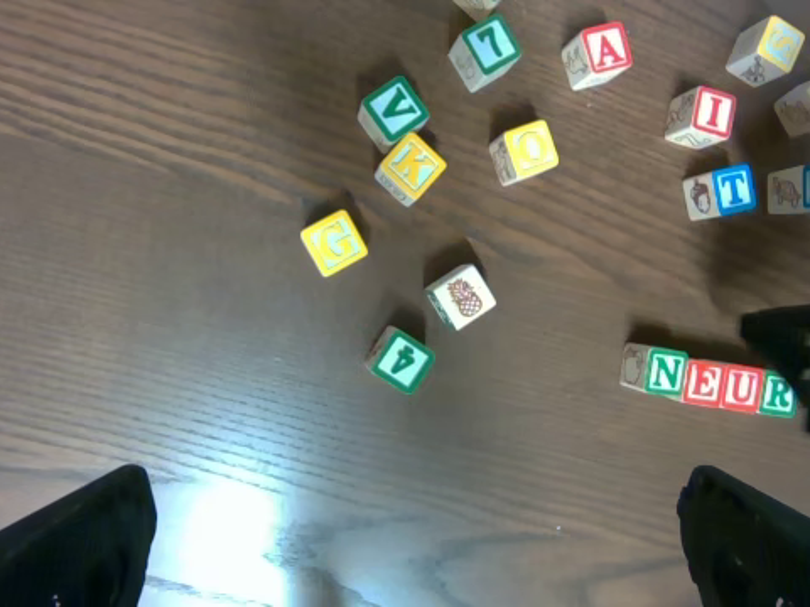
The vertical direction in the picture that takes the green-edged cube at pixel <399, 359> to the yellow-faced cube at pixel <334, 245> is up.
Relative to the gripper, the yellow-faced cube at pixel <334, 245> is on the left.
